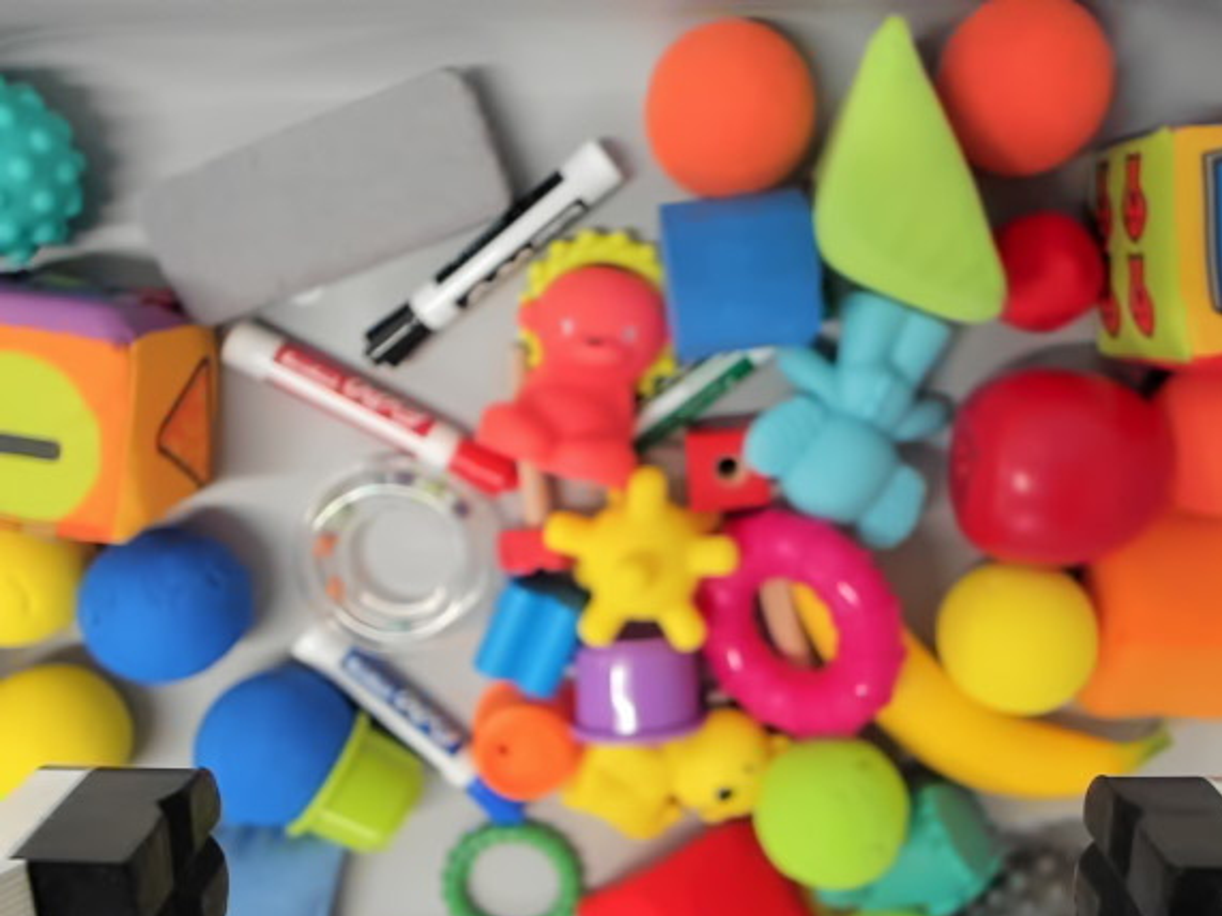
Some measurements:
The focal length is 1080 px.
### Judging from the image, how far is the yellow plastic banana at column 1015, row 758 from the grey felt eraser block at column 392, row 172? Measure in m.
0.334

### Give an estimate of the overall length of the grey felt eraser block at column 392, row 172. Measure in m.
0.129

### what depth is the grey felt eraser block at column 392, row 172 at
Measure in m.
0.390

